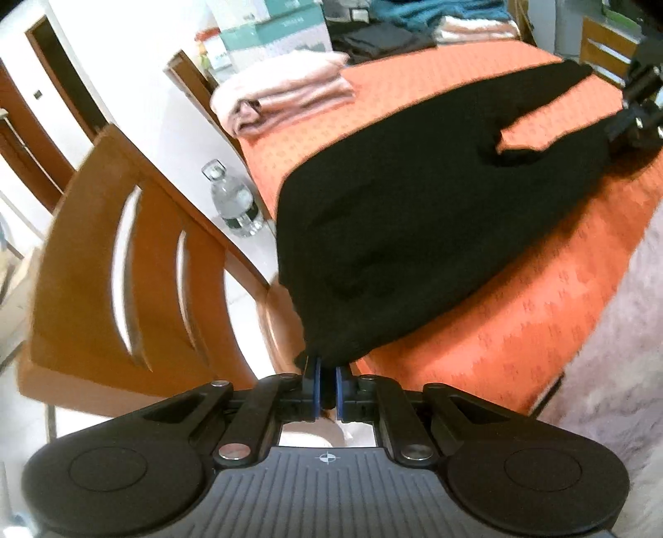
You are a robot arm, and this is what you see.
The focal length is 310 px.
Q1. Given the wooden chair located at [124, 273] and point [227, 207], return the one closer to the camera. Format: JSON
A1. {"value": "wooden chair located at [124, 273]"}

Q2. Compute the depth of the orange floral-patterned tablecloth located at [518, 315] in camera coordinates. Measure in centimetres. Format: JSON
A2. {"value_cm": 18.3}

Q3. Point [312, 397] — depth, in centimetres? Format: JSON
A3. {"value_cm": 10.1}

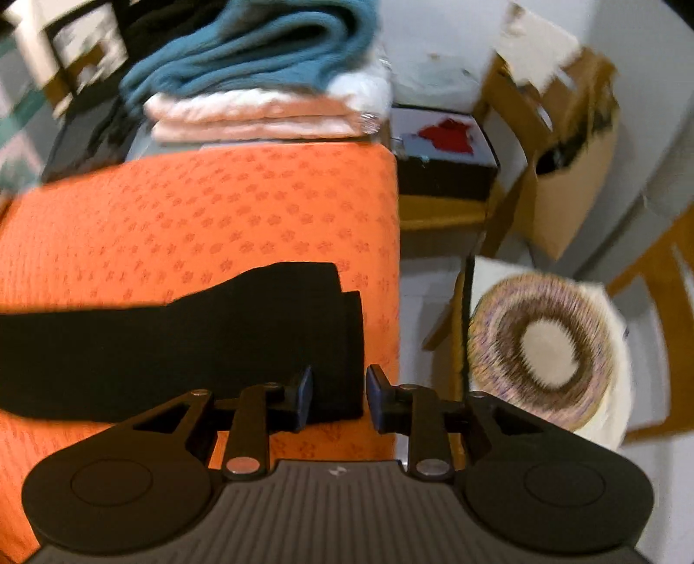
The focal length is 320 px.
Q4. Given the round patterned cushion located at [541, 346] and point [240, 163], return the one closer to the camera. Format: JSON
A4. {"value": "point [240, 163]"}

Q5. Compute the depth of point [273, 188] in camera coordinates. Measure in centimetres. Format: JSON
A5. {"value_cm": 27.6}

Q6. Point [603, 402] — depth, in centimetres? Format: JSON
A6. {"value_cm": 45.0}

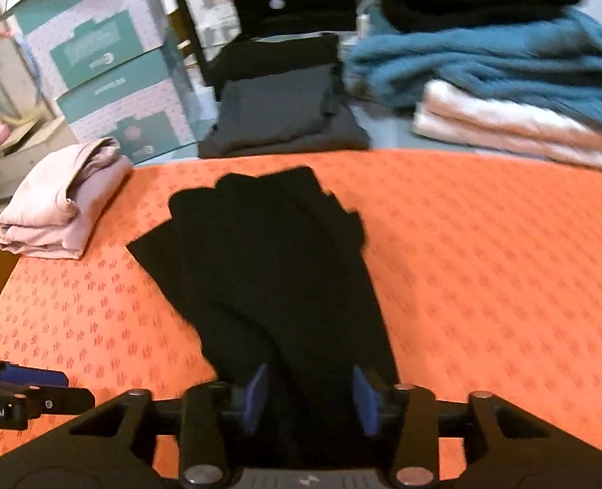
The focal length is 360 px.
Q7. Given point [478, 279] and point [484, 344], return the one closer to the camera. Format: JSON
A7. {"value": "point [484, 344]"}

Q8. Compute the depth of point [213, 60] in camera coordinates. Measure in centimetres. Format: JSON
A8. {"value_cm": 61.6}

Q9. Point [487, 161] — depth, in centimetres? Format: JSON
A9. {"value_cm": 35.2}

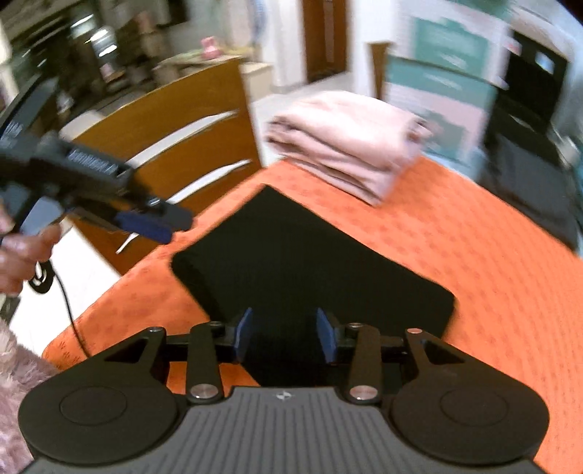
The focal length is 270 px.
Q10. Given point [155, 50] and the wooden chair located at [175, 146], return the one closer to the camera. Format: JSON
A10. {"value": "wooden chair located at [175, 146]"}

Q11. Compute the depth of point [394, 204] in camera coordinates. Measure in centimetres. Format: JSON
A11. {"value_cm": 31.3}

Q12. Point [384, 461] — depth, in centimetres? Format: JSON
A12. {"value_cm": 3.5}

